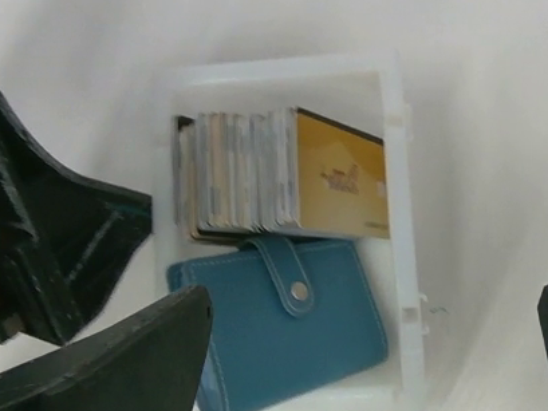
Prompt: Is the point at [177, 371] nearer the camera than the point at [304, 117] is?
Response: Yep.

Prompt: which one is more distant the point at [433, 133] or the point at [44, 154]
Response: The point at [433, 133].

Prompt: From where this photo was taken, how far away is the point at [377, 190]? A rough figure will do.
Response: 295 millimeters.

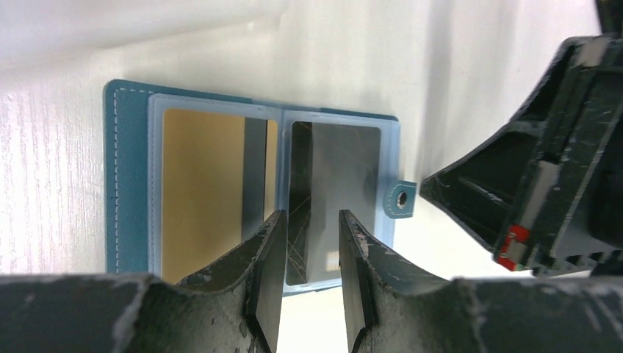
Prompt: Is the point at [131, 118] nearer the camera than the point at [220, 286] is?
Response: Nope.

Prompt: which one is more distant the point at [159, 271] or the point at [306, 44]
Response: The point at [306, 44].

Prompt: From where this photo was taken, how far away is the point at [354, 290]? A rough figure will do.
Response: 88 millimeters.

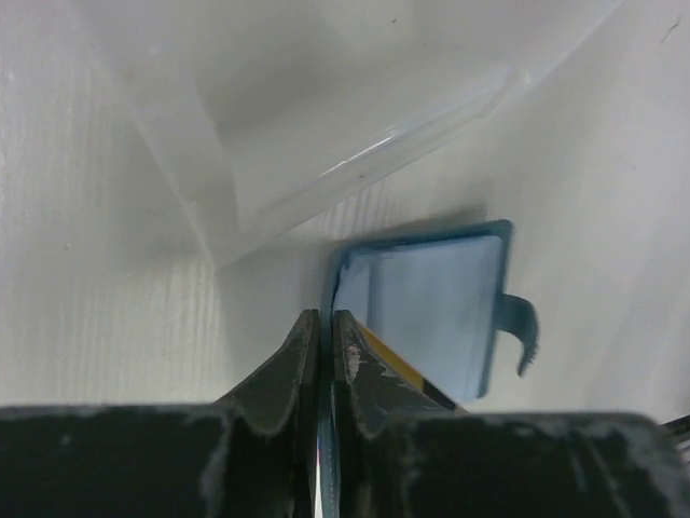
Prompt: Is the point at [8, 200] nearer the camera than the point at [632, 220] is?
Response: Yep.

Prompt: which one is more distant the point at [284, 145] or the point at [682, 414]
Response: The point at [682, 414].

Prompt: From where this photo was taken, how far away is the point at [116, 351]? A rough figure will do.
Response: 163 millimeters.

